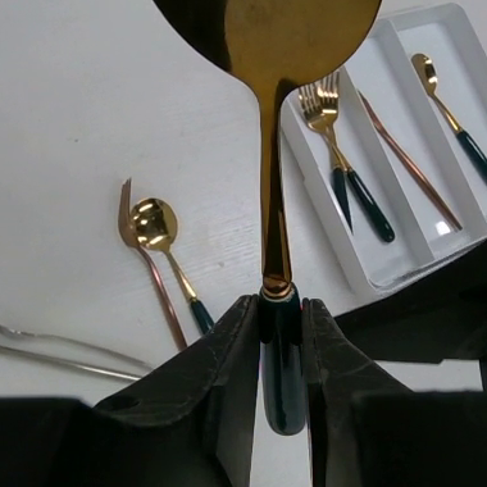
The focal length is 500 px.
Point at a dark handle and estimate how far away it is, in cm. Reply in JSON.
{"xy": [373, 210], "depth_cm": 51.6}
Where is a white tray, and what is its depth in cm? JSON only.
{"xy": [378, 268], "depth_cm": 51.4}
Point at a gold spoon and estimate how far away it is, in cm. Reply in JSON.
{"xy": [154, 219], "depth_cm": 44.0}
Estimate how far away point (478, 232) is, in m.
0.55
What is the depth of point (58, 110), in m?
0.45
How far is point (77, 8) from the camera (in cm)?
47.4
